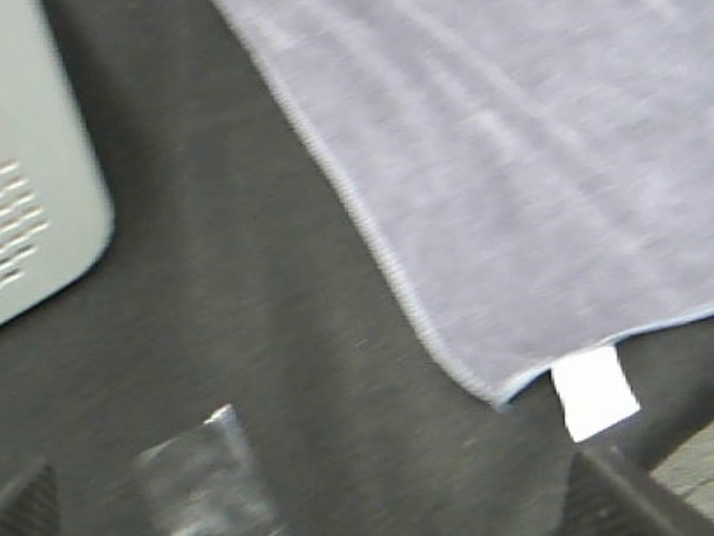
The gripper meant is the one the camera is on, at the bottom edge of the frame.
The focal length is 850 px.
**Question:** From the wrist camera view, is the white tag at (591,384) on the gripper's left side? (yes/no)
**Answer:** No.

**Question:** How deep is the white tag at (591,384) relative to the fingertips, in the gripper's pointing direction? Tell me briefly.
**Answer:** 23.3 cm ahead.

